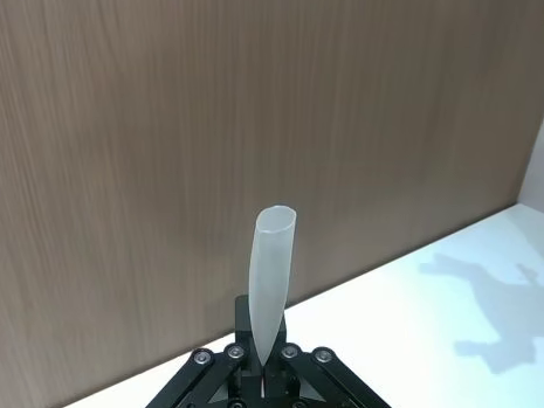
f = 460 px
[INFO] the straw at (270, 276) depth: 16.1 cm.
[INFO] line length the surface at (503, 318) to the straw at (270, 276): 51.0 cm.
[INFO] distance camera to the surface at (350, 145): 51.3 cm.
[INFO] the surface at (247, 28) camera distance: 37.9 cm.
